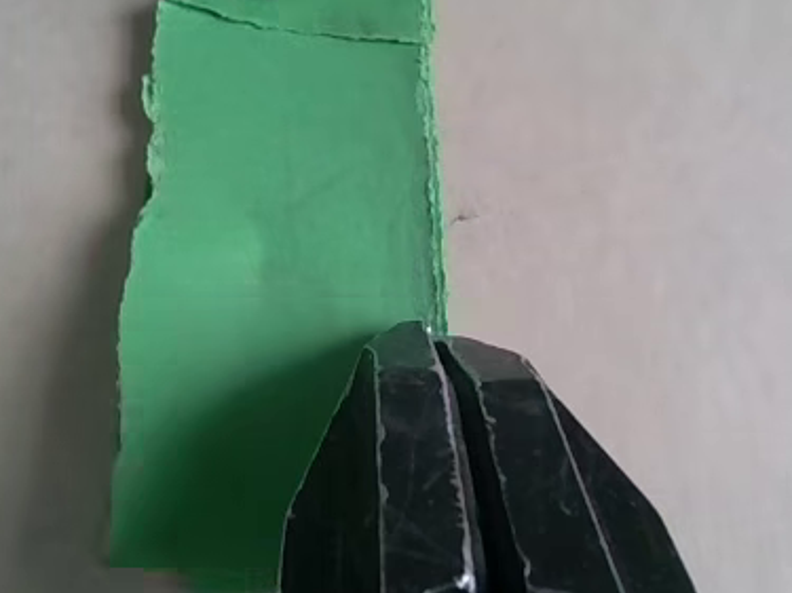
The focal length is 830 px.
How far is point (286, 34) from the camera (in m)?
0.121
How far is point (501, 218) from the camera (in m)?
0.117
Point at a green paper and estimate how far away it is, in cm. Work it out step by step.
Position in the image: (288, 231)
Edges: (153, 178), (439, 210)
Size in the image = sqrt((439 - 153)**2 + (210 - 178)**2) = 288 px
Physical size ~ 3.9 cm
Depth = focal length * physical size / size in the image = 830 * 3.9 / 288 = 11.2 cm
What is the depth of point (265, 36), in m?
0.120
